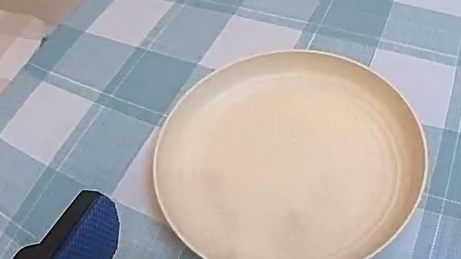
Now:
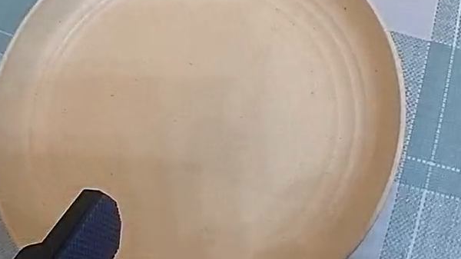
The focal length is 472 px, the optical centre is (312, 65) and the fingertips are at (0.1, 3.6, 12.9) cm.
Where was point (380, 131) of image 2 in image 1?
[411, 179]
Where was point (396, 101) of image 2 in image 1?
[422, 162]
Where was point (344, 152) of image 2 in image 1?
[387, 190]
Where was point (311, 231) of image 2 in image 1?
[367, 233]
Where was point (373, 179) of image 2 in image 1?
[404, 206]
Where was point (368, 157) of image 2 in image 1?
[402, 194]
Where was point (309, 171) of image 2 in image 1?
[366, 201]
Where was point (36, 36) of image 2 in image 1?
[183, 117]
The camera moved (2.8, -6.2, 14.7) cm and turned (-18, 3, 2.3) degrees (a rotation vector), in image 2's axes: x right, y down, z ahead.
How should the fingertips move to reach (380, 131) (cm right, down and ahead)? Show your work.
Match in image 1: (411, 179)
Lens distortion: small
Corrected for the turn = (411, 179) rotated by (18, -3, -2.3) degrees = (385, 25)
Parallax in y = 25 - 131 = -106 px
Pixels from centre = 25 - 65 = -40 px
Depth = (focal length * move down - pixels from centre * move ahead) / parallax = (472 * (-6.2) - (-40) * 14.7) / (-106) = (-2926.4 - (-588)) / (-106) = -2338.4 / (-106) = 22.1 cm
Right of the camera = (x - centre x) * depth / focal length = (380 - 312) * 22.1 / 472 = 3.2 cm
Down from the camera = (y - centre y) * depth / focal length = (131 - 65) * 22.1 / 472 = 3.1 cm
Offset = (right, down, depth) - fingertips = (3.2, 3.1, 22.1) - (0.1, 3.6, 12.9) = (3.1, -0.5, 9.2) cm
Is that point where the fingertips would close? no
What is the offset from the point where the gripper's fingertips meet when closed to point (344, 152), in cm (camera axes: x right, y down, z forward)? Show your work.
Match in image 1: (387, 190)
Lens distortion: small
Corrected for the turn = (387, 190) rotated by (18, -3, -2.3) degrees = (362, 36)
Parallax in y = 36 - 152 = -116 px
Pixels from centre = 36 - 65 = -29 px
Depth = (focal length * move down - pixels from centre * move ahead) / parallax = (472 * (-6.2) - (-29) * 14.7) / (-116) = (-2926.4 - (-426.3)) / (-116) = -2500.1 / (-116) = 21.6 cm
Right of the camera = (x - centre x) * depth / focal length = (344 - 312) * 21.6 / 472 = 1.5 cm
Down from the camera = (y - centre y) * depth / focal length = (152 - 65) * 21.6 / 472 = 4.0 cm
Offset = (right, down, depth) - fingertips = (1.5, 4.0, 21.6) - (0.1, 3.6, 12.9) = (1.4, 0.4, 8.7) cm
Is that point where the fingertips would close? no
